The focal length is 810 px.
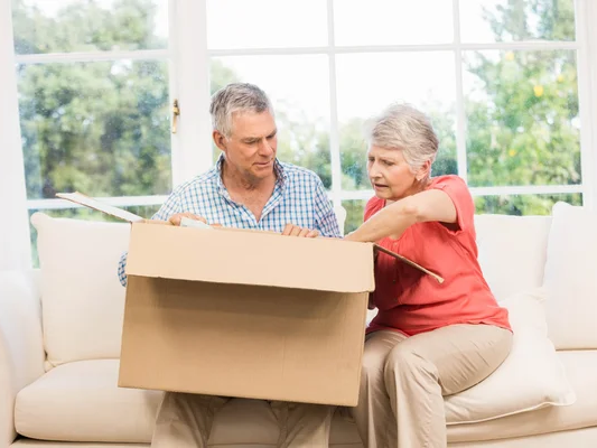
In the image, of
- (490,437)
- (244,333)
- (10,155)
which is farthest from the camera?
(10,155)

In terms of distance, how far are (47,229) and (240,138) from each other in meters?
0.77

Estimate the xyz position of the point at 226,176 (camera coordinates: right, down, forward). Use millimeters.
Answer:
(-200, -133, 2267)

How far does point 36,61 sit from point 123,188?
58 cm

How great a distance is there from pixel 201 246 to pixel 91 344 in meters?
1.00

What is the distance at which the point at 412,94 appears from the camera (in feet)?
10.2

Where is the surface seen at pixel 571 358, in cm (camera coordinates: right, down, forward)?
(79, 39, 234)

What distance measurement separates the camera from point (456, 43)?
3086 millimetres

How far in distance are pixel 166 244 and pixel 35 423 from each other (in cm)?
79

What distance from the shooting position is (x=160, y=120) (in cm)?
309

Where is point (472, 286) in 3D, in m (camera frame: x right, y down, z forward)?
(0.44, 0.16, 2.07)

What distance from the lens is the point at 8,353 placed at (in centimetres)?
212

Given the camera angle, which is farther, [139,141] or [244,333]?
[139,141]

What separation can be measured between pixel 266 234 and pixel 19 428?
0.97 metres

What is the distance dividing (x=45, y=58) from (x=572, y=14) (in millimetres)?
2039

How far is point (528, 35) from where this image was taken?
313cm

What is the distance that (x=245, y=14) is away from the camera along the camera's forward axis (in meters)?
3.09

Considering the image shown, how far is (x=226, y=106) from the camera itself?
7.11ft

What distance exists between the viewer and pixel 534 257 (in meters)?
2.60

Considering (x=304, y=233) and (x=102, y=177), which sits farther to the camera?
(x=102, y=177)

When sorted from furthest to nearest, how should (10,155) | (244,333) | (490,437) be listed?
(10,155) → (490,437) → (244,333)

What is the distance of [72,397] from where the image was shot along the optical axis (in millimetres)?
2100

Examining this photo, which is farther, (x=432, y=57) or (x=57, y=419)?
(x=432, y=57)
